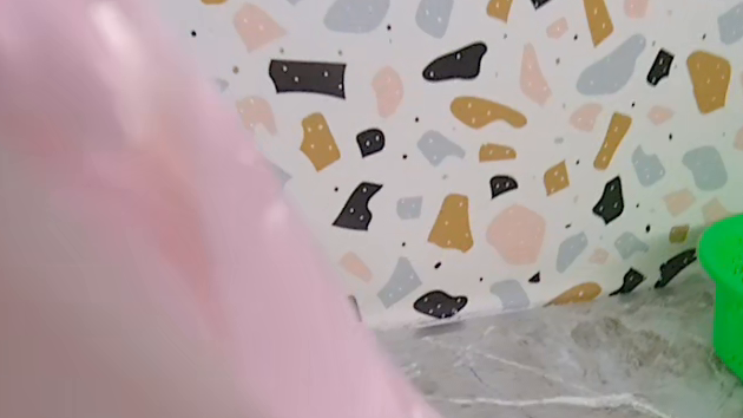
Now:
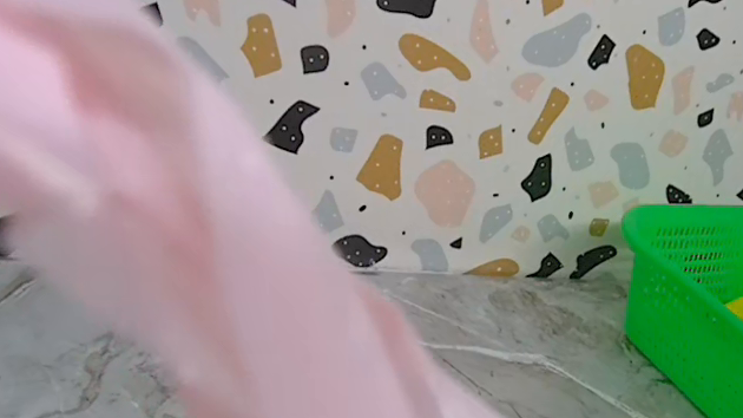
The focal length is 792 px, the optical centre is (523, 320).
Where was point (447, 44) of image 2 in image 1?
[499, 97]
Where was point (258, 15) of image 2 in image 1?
[311, 115]
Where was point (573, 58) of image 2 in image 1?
[631, 79]
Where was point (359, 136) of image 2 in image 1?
[424, 201]
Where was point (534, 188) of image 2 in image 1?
[607, 211]
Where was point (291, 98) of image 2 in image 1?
[354, 182]
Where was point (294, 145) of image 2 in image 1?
[363, 223]
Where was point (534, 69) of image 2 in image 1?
[591, 99]
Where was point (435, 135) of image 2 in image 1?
[499, 183]
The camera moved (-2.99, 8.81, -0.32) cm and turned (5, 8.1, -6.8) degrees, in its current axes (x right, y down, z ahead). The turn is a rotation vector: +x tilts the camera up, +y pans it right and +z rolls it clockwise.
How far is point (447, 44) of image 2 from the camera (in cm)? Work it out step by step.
Same point in image 1: (499, 97)
Lens distortion: small, but non-square pixels can throw off triangulation
Depth ≈ 61.5 cm
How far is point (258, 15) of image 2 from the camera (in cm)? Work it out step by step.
Same point in image 1: (311, 115)
Lens distortion: small, but non-square pixels can throw off triangulation
Depth ≈ 54.0 cm
